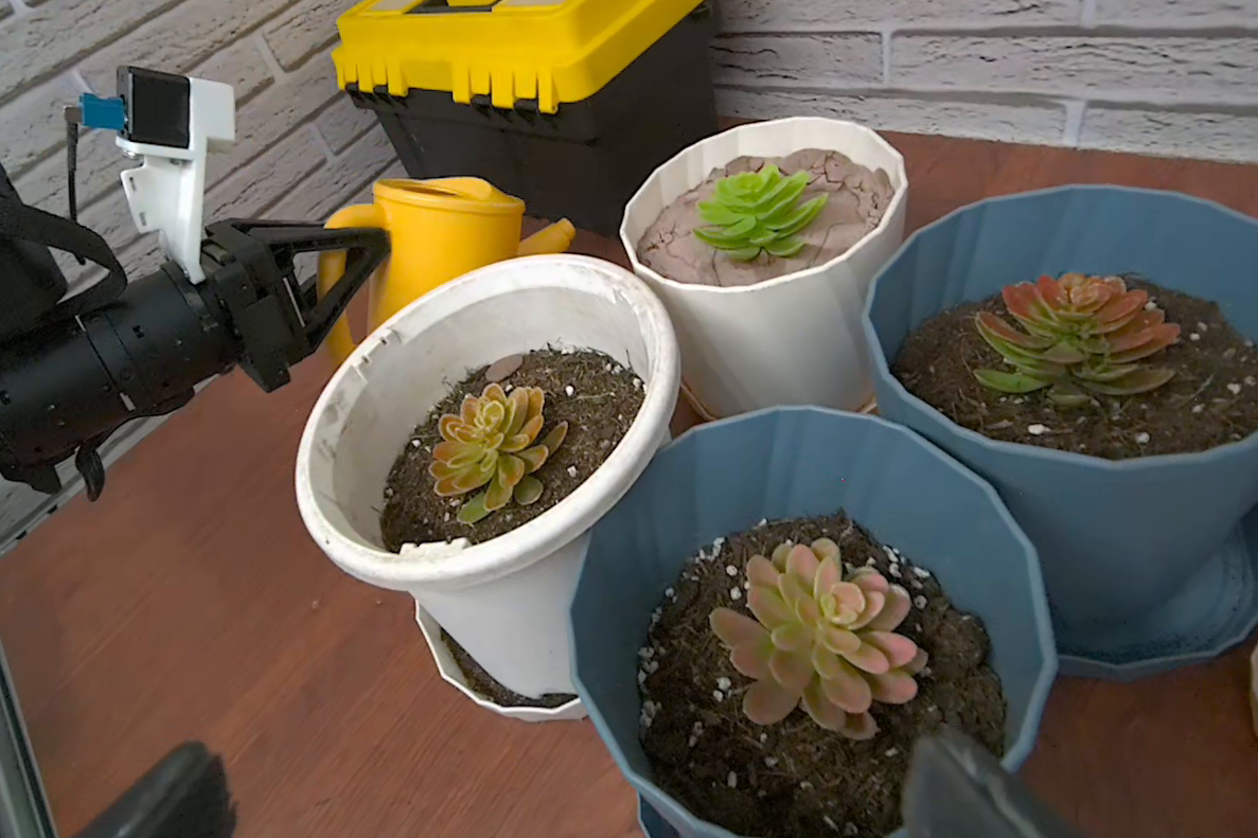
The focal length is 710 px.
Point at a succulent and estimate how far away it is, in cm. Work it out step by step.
Location: (824, 654)
Opposite edges: (744, 673), (909, 607)
Span in pixels = √((909 - 744)² + (673 - 607)²) = 178 px
True span ≈ 5.9 cm
Depth = focal length · true span / span in pixels = 710 · 5.9 / 178 = 23.5 cm
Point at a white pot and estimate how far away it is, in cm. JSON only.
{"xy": [492, 591], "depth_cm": 26.2}
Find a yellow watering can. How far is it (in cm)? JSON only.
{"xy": [449, 220], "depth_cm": 38.8}
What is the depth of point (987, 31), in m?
0.52
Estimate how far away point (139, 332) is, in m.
0.35
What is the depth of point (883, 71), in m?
0.58
